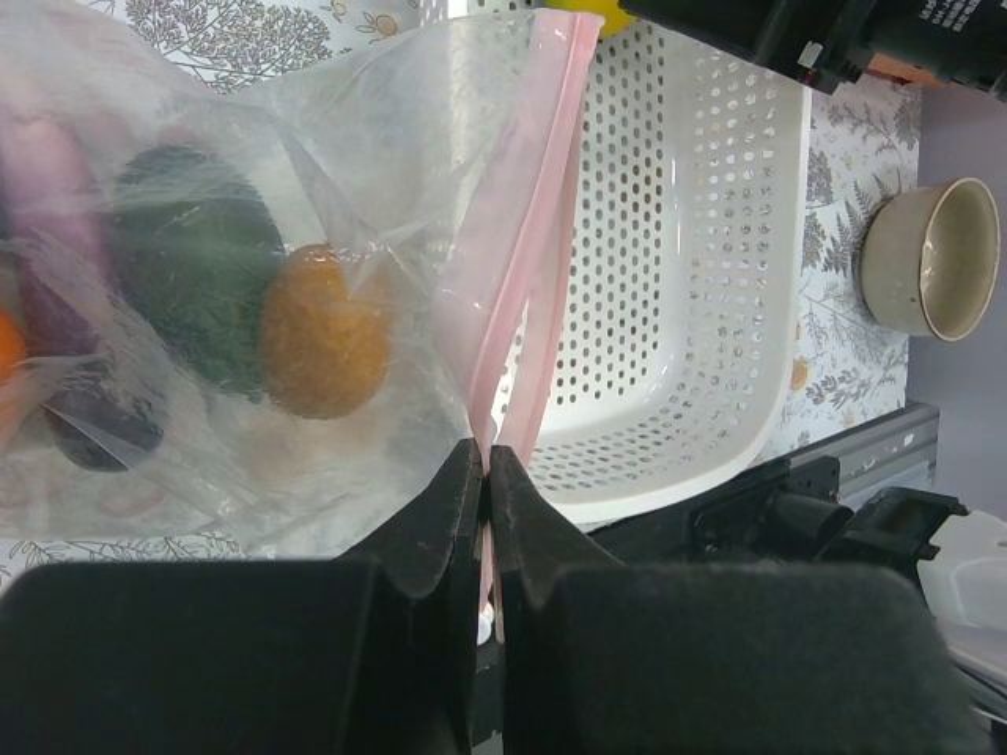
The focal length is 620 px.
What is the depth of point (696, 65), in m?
0.40
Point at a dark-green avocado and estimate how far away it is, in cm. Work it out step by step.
Position in the image: (194, 236)
Edges: (178, 352), (209, 155)
Apparent size = sqrt((209 - 178)**2 + (352 - 155)**2) = 199 px
True size ~ 9.7 cm
Distance = focal length * true size / apparent size = 620 * 9.7 / 199 = 30.2 cm
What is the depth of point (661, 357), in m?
0.45
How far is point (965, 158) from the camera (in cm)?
60.2
